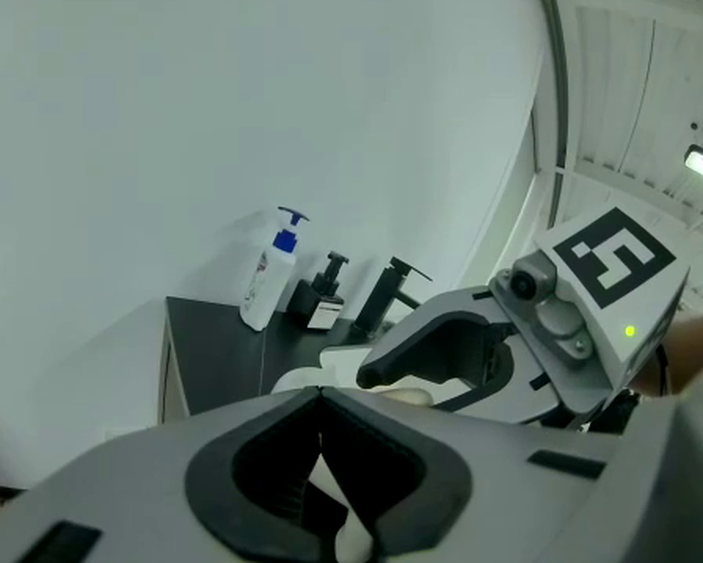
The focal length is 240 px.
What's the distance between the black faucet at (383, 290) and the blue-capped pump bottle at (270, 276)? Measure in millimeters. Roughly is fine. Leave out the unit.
279
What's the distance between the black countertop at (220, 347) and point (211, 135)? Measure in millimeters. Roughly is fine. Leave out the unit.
251
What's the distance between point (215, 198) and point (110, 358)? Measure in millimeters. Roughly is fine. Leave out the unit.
286
